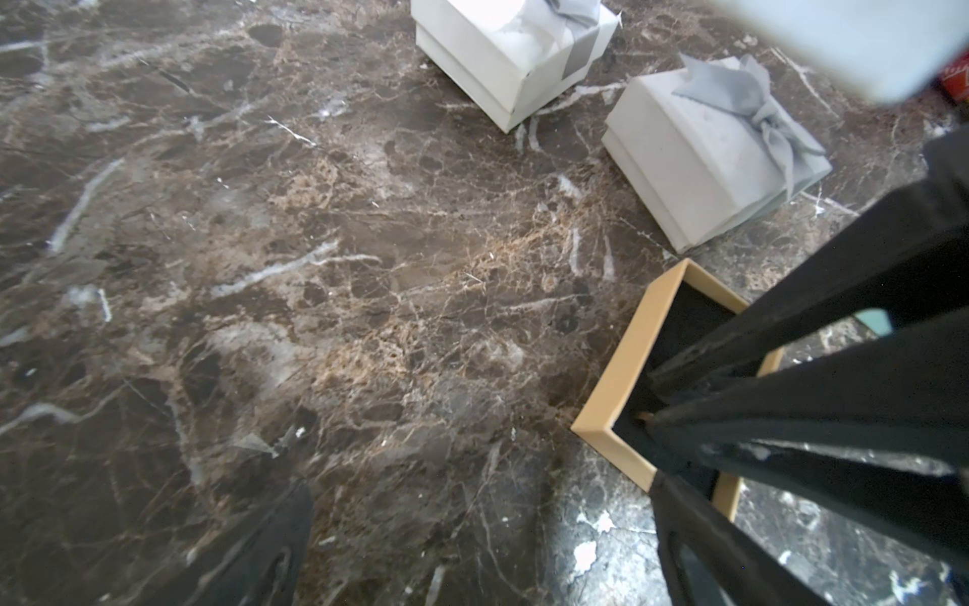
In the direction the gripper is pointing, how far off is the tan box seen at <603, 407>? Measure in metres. ~0.027 m.
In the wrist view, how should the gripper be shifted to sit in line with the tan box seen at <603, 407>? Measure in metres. 0.043 m to the right; 0.004 m up.
